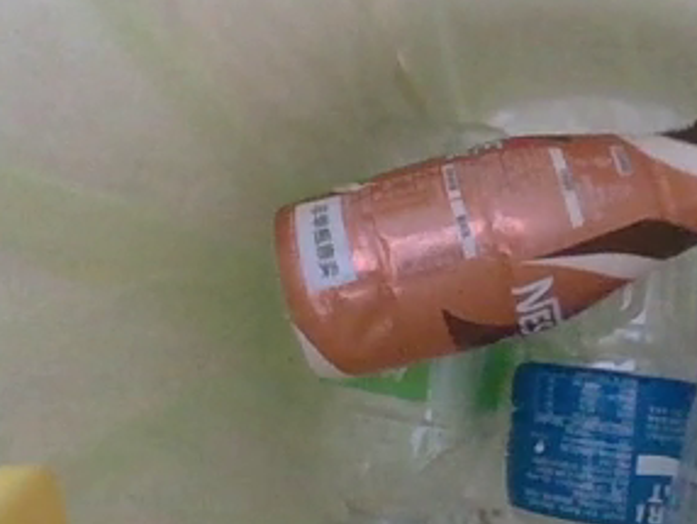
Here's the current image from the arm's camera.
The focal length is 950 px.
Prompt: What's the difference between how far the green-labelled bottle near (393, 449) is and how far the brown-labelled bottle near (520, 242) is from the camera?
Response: about 0.10 meters

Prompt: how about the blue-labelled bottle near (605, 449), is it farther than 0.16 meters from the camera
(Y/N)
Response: Y

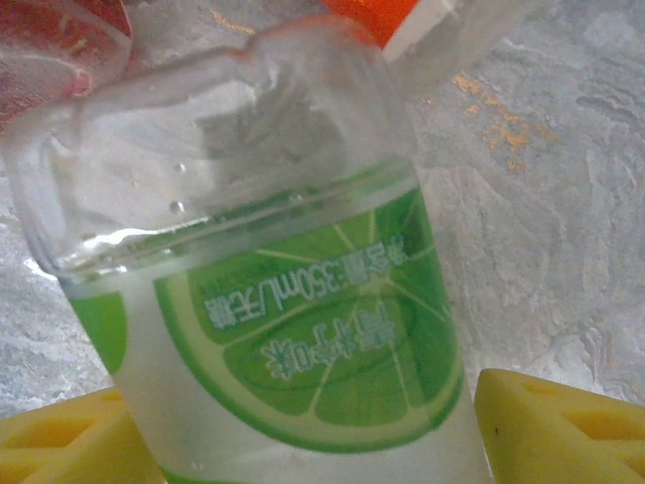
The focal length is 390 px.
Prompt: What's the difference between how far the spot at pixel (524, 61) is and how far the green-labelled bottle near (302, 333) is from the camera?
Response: about 0.04 meters

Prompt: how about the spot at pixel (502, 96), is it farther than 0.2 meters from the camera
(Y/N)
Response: N

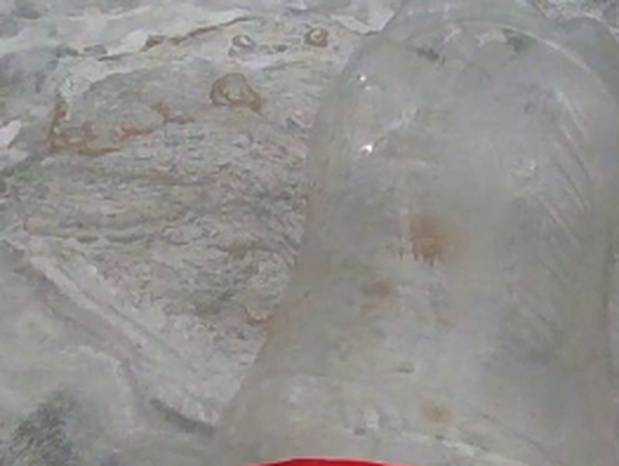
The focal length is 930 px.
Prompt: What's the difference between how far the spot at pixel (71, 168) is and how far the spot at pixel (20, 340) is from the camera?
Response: about 0.04 meters

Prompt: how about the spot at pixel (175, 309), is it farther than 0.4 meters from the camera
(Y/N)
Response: N

